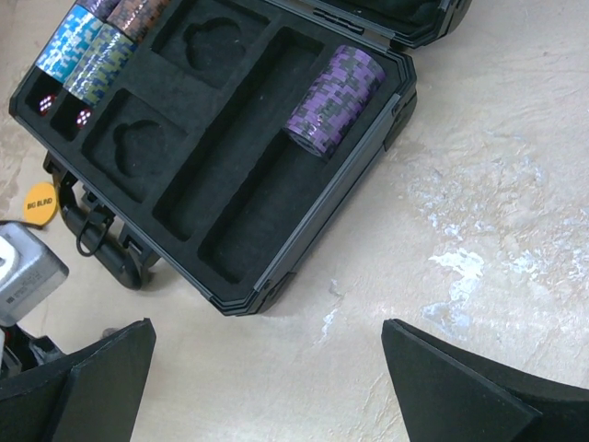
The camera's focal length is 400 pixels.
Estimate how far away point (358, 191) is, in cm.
30.6
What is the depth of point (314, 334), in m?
0.296
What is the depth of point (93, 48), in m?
0.341
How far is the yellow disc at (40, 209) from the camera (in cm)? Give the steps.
Actual size ≈ 4.7 cm
Edge pixels: (40, 182), (40, 225)
Size in pixels = 225 − 182 = 43 px
Depth = focal length × actual size / size in pixels = 400 × 4.7 / 43 = 43.7 cm
